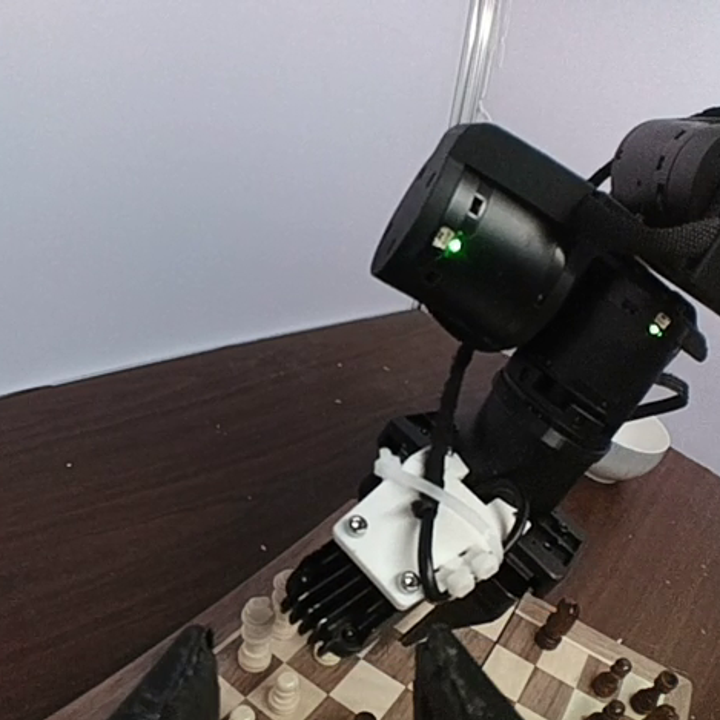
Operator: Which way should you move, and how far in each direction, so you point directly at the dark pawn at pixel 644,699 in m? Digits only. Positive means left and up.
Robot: -0.194, -0.175
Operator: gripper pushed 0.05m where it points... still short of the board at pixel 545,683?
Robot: yes
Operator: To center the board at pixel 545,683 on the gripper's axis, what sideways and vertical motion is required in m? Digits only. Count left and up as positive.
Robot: -0.134, -0.174
